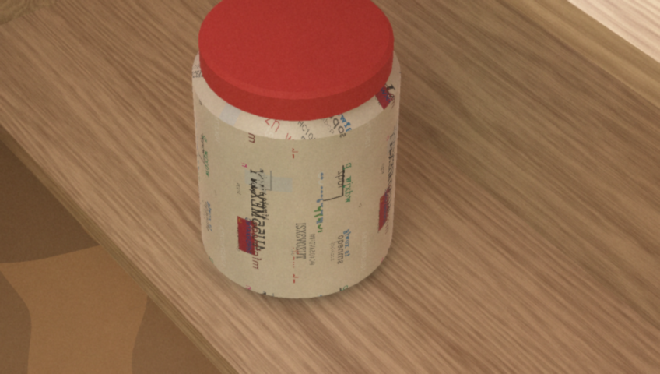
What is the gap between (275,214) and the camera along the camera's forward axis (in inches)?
25.98

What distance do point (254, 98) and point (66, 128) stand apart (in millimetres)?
187

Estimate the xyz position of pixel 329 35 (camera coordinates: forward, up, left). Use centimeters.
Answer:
(64.8, 6.2, 0.0)

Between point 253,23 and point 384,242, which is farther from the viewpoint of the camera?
point 384,242

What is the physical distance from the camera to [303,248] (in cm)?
67.2

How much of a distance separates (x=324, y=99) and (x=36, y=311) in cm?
18.0

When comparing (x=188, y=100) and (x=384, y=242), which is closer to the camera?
(x=384, y=242)

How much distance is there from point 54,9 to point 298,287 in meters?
0.255

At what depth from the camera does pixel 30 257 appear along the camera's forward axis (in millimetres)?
735

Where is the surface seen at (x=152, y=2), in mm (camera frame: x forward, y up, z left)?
(860, 100, 96)

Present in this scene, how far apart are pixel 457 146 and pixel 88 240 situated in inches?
7.08

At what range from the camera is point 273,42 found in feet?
2.114

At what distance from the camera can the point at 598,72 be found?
0.649 metres

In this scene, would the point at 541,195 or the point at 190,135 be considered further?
the point at 190,135

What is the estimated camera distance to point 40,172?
767 millimetres

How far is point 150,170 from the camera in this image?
2.500 ft

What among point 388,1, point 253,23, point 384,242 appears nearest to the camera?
point 253,23

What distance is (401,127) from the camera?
787 millimetres

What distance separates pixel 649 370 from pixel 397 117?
0.151 m

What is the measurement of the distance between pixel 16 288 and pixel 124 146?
94mm

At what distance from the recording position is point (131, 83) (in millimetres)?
810

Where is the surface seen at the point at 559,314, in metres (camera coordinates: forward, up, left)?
(0.696, -0.056, -0.101)

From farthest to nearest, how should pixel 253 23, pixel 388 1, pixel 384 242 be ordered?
pixel 388 1, pixel 384 242, pixel 253 23
